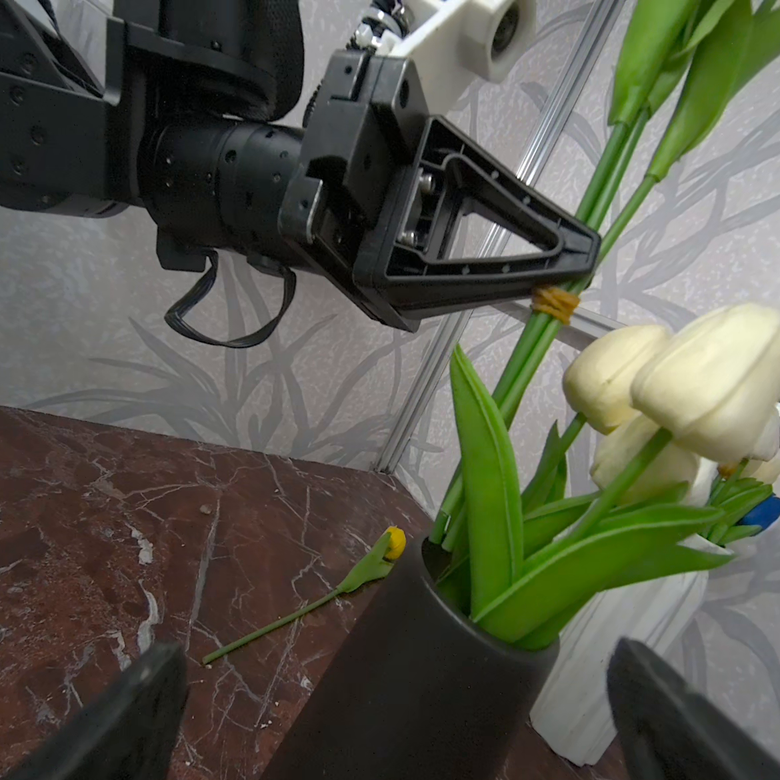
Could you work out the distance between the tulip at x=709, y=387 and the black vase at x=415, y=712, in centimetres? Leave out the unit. 14.6
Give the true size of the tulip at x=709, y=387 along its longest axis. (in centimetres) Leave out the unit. 4.8
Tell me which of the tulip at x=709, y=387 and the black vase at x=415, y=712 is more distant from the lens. black vase
